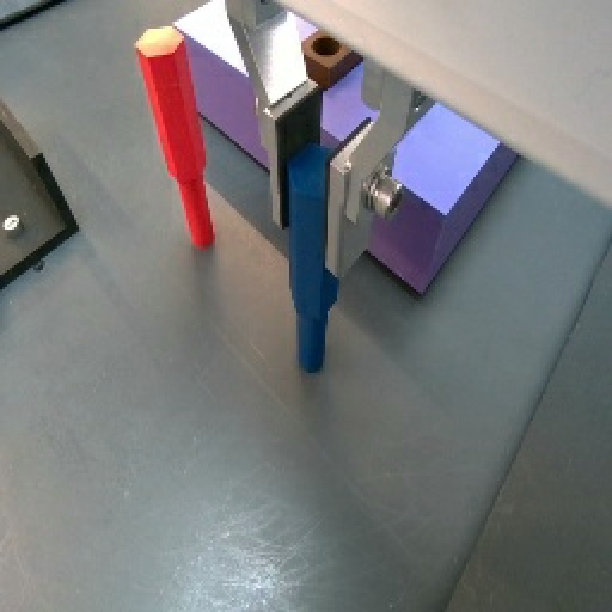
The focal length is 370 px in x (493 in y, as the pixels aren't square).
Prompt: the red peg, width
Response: The width across the red peg works out to 0.9 inches.

